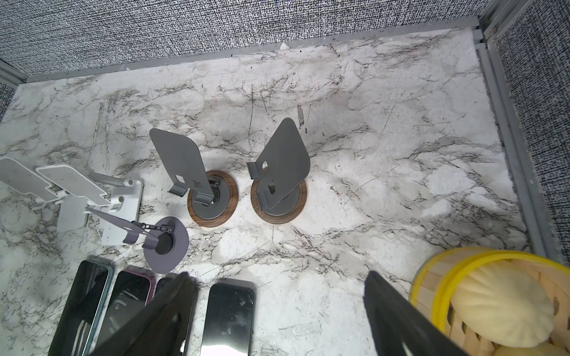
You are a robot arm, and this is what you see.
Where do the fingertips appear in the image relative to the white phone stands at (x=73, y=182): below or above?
below

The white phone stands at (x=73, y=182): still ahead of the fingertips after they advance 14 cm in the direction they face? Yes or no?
yes

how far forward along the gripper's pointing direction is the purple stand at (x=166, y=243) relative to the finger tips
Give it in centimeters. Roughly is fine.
~19 cm

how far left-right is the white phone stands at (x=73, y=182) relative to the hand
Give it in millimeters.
306 mm left

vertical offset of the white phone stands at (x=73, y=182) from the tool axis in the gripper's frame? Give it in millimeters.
56 mm down

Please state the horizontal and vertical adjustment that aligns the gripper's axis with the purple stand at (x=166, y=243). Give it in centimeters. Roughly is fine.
19 cm left, then 17 cm down

